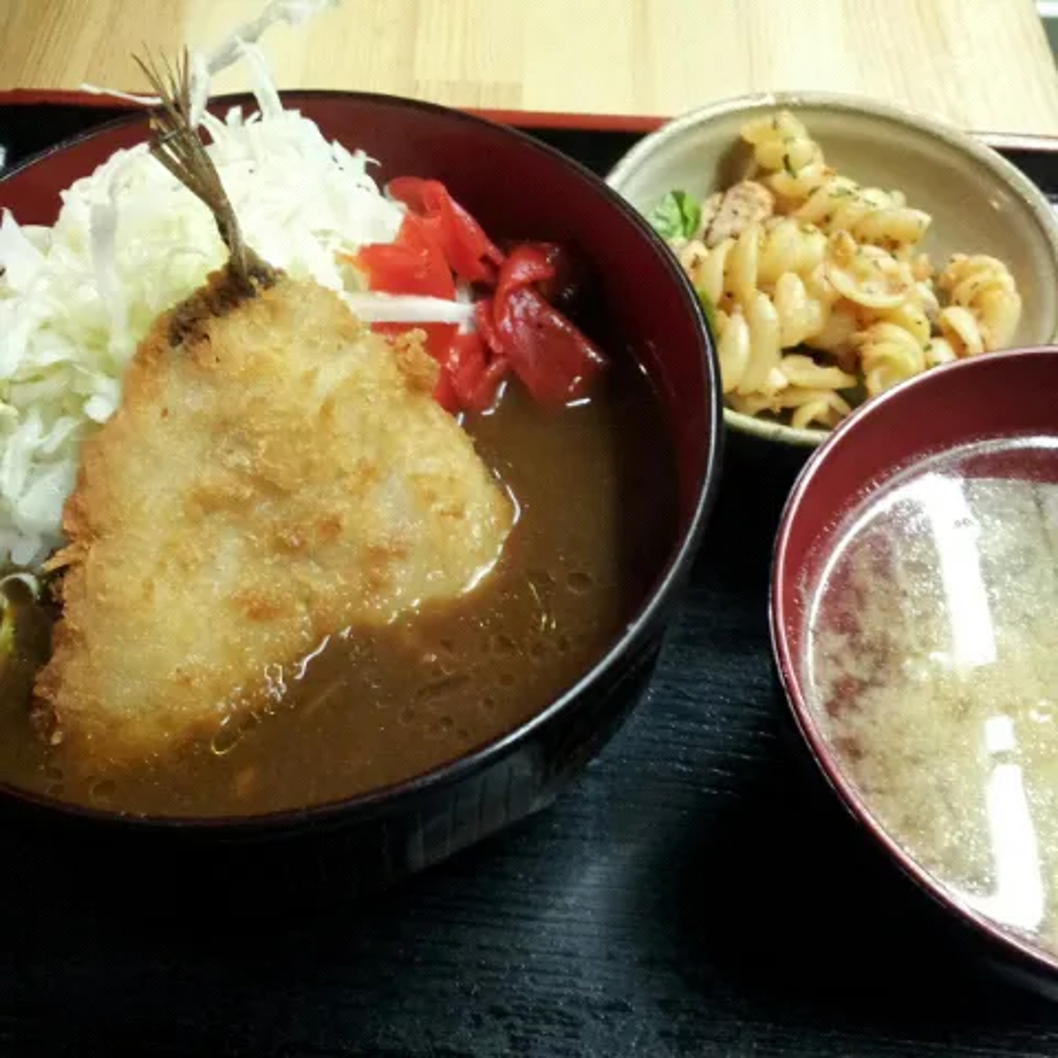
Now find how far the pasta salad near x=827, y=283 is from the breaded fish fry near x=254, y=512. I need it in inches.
6.5

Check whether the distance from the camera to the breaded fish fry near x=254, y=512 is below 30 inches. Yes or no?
yes

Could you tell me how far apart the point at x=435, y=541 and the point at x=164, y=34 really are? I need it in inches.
10.1

